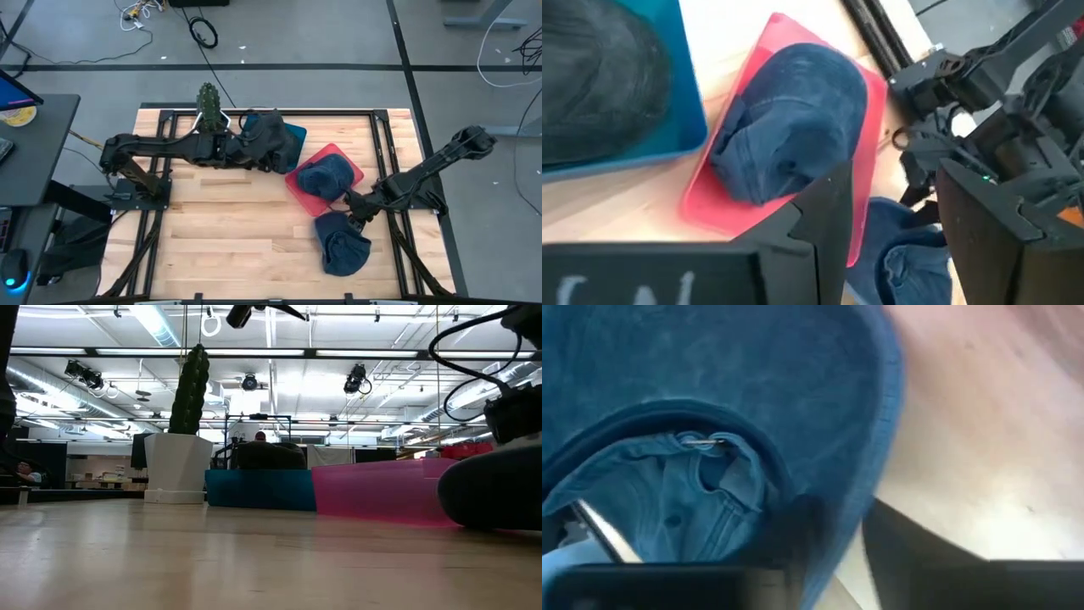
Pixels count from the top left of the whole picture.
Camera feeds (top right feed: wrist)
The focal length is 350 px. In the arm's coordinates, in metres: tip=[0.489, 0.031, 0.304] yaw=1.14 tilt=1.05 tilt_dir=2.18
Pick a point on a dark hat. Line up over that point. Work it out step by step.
Dark hat: pixel (586, 60)
Where the gripper would land: (655, 256)
Error right in the image ≈ -0.098 m
Error up in the image ≈ 0.109 m
Image right, in the arm's axes = (cos(yaw), sin(yaw)) = (cos(1.14), sin(1.14)) = (0.418, 0.909)
Image up, in the arm's axes = (-sin(yaw), cos(yaw)) = (-0.909, 0.418)
Move = error right × image right + error up × image up = -0.098 × (0.418, 0.909) + 0.109 × (-0.909, 0.418) = (-0.140, -0.044) m
Target = tip + move = (0.489, 0.031) + (-0.140, -0.044) = (0.349, -0.013) m
Distance to move = √((-0.140)² + (-0.044)²) = 0.147 m
Lined up before moving (within 0.02 m)? 0.147 ≥ 0.02, so no
